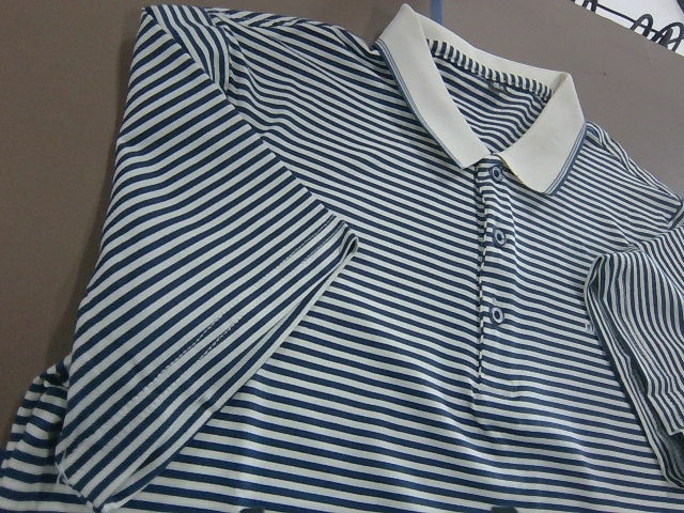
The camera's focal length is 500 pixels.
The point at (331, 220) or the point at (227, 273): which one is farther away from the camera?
The point at (331, 220)
